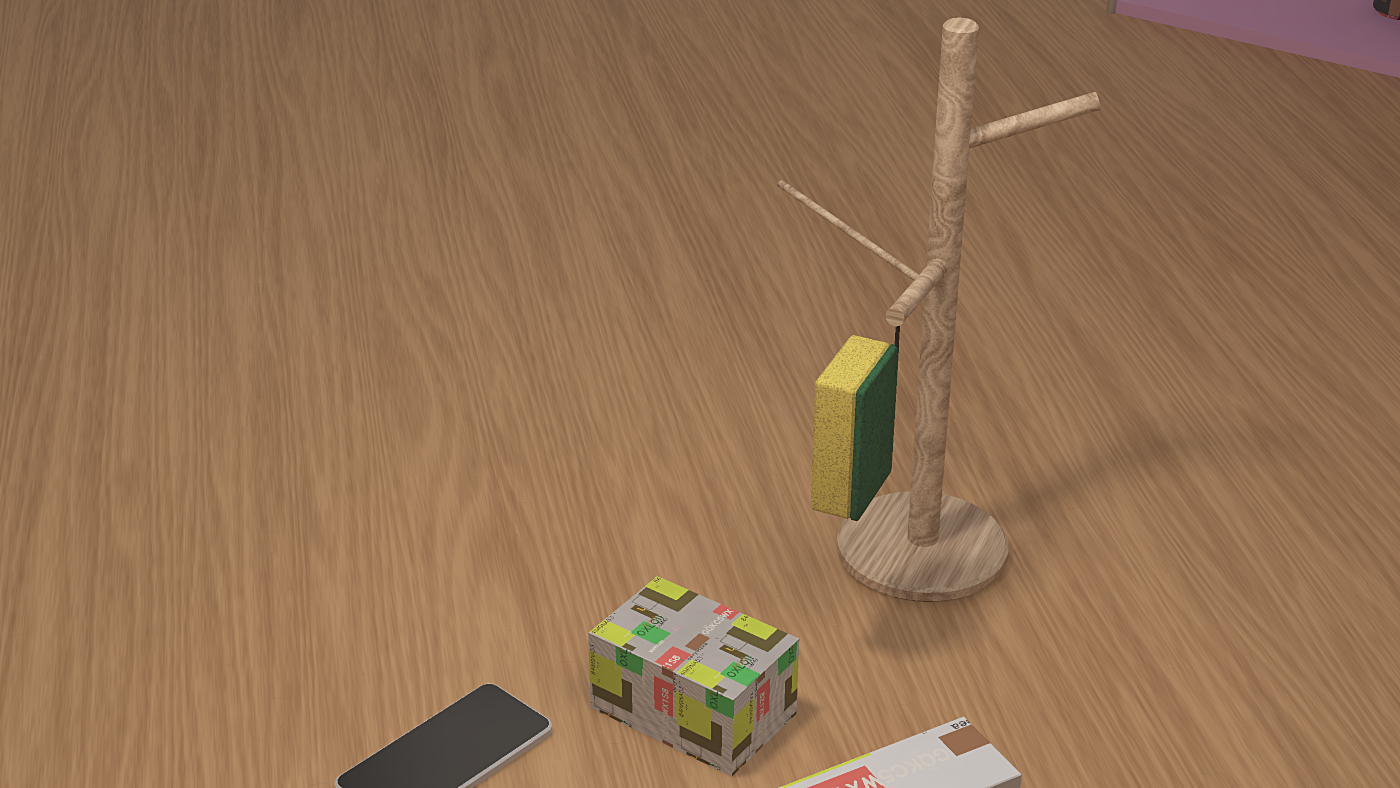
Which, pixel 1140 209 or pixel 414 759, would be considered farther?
pixel 1140 209

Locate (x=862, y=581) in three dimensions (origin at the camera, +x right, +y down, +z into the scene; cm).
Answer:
(12.6, 14.5, 163.9)

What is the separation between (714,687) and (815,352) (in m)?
0.569

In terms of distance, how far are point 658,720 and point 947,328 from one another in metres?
0.356

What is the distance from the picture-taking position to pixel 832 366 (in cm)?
144.5

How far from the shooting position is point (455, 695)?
1529mm

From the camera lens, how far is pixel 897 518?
1694mm

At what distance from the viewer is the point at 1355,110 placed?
239.4 cm

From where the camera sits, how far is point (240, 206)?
2181 mm

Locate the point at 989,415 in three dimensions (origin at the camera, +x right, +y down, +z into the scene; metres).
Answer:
(0.253, 0.019, 1.849)

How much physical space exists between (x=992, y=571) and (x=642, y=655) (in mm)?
323

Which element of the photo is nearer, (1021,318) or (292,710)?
(292,710)

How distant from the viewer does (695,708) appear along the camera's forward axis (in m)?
1.447

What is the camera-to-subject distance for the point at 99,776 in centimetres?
145.5

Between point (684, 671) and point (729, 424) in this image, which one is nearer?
point (684, 671)

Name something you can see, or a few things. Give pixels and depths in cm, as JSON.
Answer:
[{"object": "sponge", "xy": [854, 427], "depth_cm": 143.5}]

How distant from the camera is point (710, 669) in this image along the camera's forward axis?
1.446 m

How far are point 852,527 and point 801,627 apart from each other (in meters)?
0.119
